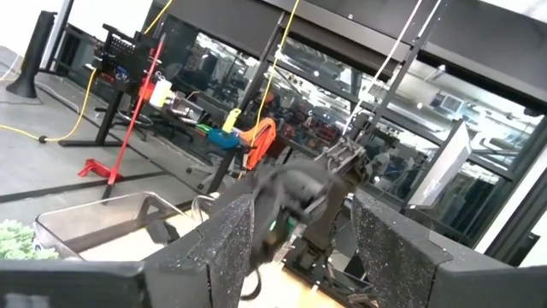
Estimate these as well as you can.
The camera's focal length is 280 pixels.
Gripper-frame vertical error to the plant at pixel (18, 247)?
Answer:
down: 0.135 m
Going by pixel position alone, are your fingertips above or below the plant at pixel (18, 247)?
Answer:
above
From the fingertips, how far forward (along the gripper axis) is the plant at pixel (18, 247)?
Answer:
0.144 m
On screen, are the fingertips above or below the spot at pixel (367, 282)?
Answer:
above
